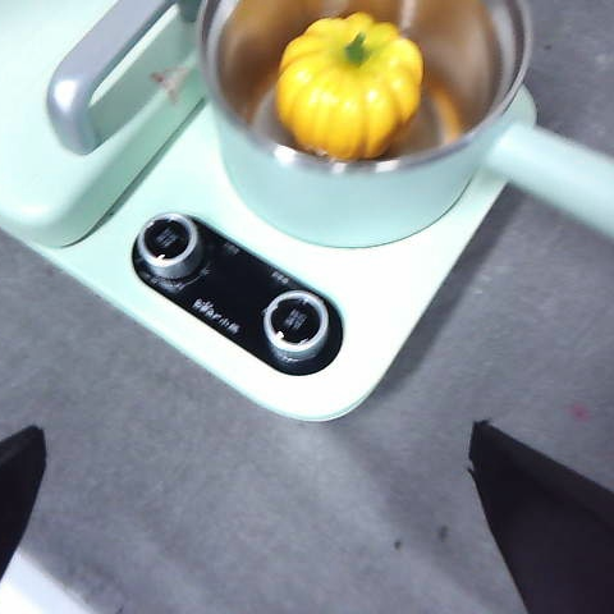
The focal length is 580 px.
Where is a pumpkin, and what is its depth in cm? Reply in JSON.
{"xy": [349, 85], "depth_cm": 30.5}
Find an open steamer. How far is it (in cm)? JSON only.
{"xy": [375, 179], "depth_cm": 25.9}
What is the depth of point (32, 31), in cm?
35.6
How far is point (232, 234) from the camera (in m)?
0.340
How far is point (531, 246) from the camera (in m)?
0.380
